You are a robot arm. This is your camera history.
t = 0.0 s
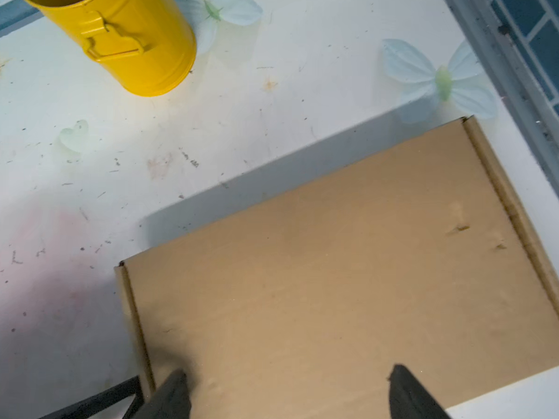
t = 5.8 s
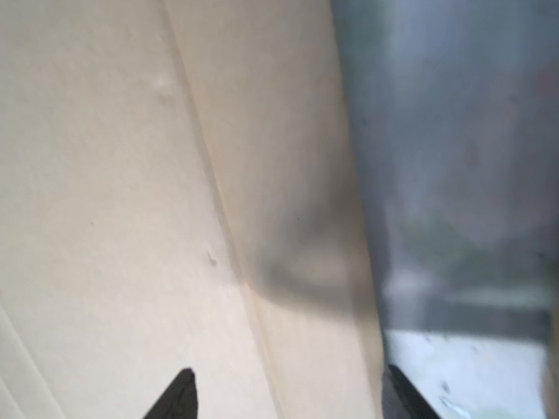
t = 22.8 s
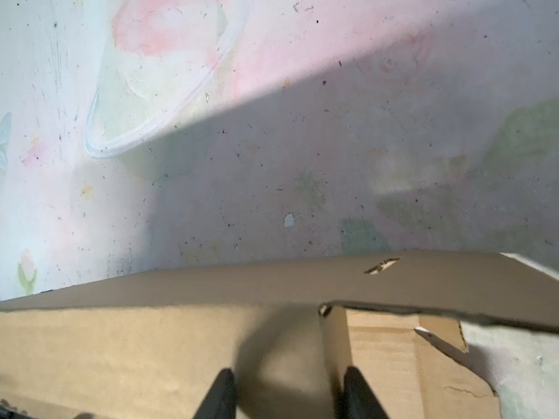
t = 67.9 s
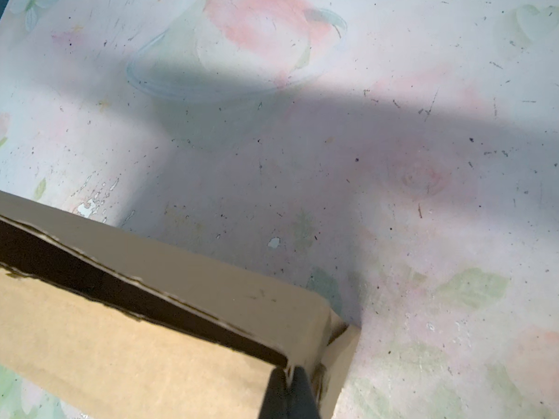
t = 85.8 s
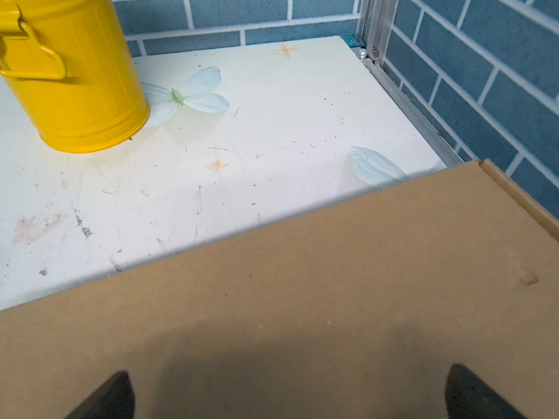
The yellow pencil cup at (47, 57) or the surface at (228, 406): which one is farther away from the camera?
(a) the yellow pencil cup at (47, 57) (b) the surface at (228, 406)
a
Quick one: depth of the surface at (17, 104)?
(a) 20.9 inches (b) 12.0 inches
b
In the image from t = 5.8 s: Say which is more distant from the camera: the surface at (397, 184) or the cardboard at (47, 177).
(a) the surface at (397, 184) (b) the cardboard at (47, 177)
b
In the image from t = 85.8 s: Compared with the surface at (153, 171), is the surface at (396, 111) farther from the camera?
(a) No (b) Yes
b
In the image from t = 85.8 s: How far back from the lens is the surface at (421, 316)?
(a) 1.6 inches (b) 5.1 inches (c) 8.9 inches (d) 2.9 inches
b
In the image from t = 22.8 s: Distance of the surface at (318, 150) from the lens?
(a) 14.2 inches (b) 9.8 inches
b
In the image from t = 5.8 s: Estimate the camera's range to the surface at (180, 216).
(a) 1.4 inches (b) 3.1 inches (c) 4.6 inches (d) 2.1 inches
c
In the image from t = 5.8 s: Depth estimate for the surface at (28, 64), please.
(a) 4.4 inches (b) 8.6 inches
a
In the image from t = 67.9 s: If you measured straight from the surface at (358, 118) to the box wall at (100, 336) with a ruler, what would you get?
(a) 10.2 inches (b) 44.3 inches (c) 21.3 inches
a
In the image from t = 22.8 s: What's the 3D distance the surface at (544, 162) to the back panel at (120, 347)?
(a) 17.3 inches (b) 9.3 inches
b
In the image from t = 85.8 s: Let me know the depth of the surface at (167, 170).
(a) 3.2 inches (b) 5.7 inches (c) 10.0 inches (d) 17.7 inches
c
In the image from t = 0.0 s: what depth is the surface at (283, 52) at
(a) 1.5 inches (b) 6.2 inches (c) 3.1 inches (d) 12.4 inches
d
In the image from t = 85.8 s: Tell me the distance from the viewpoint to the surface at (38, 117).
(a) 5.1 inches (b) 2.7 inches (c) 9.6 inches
c
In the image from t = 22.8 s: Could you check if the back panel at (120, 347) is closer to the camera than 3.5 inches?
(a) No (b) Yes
a
